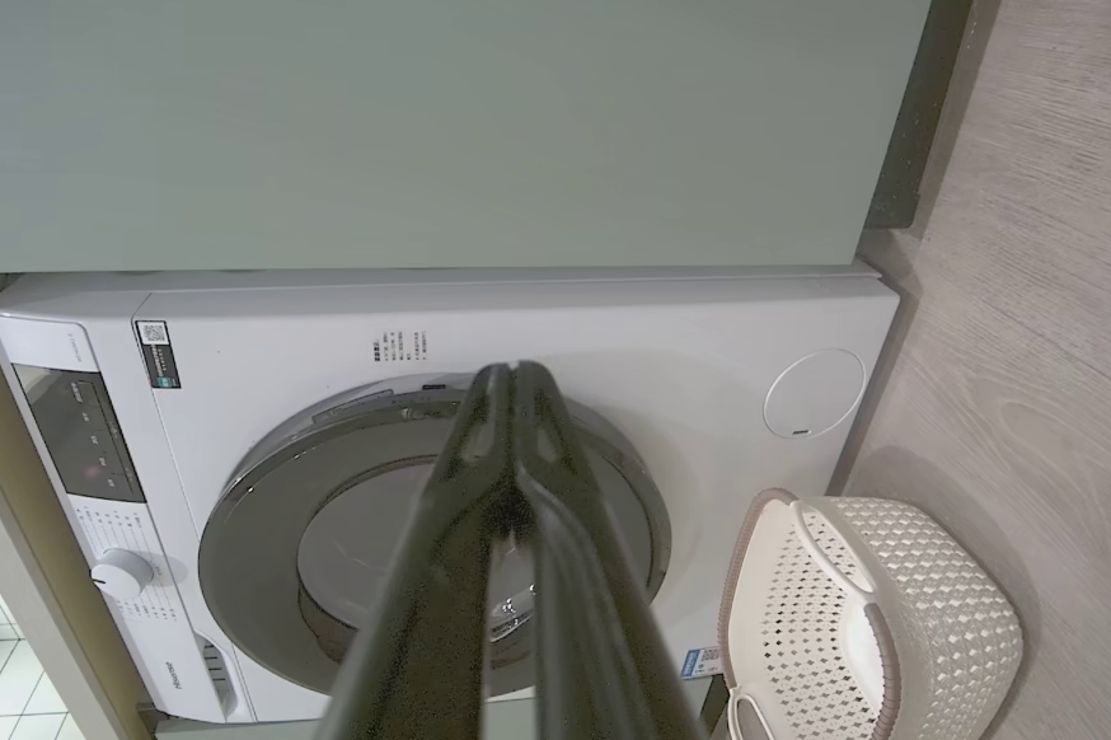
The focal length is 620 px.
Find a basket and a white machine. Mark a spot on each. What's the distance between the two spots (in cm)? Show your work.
Basket: pixel (931, 655), depth ≈ 48.5 cm
White machine: pixel (240, 394), depth ≈ 57.1 cm
Gap across the image ≈ 61.7 cm
Depth gap = 57.1 - 48.5 = 8.6 cm
Straight-line distance = sqrt(gap across the image^2 + depth gap^2) = sqrt(61.7^2 + 8.6^2) = 62.3 cm
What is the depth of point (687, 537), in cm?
75.2
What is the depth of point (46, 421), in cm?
57.6
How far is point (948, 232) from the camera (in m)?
0.60
